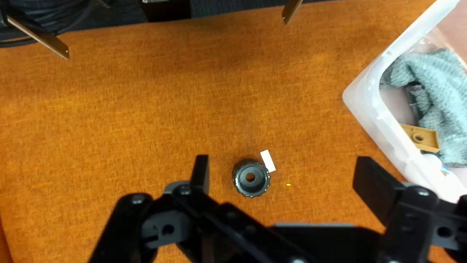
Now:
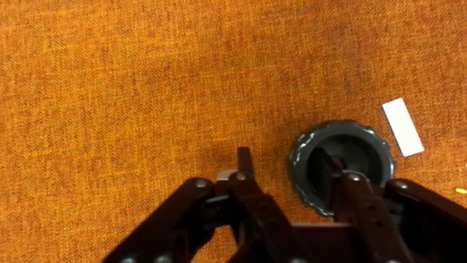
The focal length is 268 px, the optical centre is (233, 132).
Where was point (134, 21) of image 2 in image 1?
[155, 117]
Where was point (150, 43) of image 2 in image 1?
[163, 127]
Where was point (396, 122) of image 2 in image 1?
[265, 159]
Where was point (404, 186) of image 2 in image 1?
on the gripper
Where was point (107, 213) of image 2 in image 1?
hidden
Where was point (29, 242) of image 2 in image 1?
hidden
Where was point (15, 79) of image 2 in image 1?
[99, 144]
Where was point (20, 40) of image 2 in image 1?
[99, 126]
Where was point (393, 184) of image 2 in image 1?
on the gripper
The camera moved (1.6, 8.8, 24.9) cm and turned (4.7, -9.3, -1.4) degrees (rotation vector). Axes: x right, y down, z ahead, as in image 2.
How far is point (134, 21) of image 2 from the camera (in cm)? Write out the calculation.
In image 1: (155, 117)
Lens distortion: small
Corrected for the turn = (155, 117) rotated by (-4.7, 9.3, 1.4) degrees = (201, 138)
Shift in y = 138 − 21 = 117 px
Pixels from centre = 138 − 132 = 6 px
Depth = (focal length × move down − pixels from centre × move ahead) / shift = (268 × 8.8 − 6 × 24.9) / 117 = (2358.4 − 149.4) / 117 = 2209 / 117 = 18.9 cm
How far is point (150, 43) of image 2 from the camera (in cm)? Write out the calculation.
In image 1: (163, 127)
Lens distortion: small
Corrected for the turn = (163, 127) rotated by (-4.7, 9.3, 1.4) degrees = (208, 148)
Shift in y = 148 − 43 = 105 px
Pixels from centre = 148 − 132 = 16 px
Depth = (focal length × move down − pixels from centre × move ahead) / shift = (268 × 8.8 − 16 × 24.9) / 105 = (2358.4 − 398.4) / 105 = 1960 / 105 = 18.7 cm
